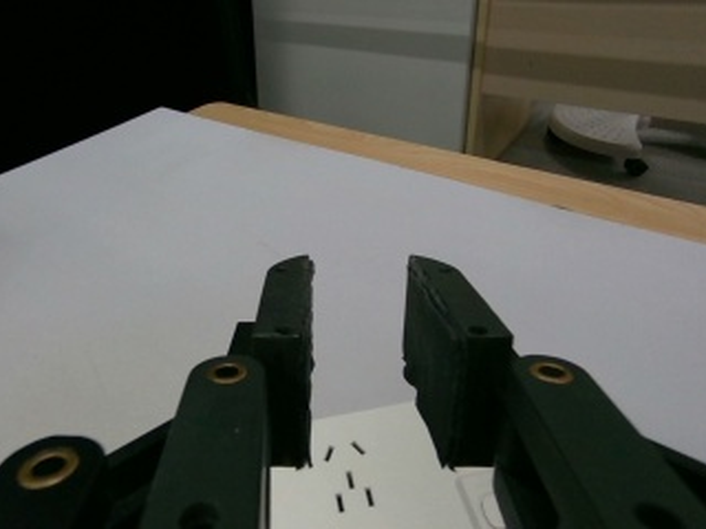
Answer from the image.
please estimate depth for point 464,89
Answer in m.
1.46m
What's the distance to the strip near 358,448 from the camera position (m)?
0.22m
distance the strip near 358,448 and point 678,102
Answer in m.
1.38m
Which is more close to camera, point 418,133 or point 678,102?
point 678,102
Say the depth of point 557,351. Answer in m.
0.29m
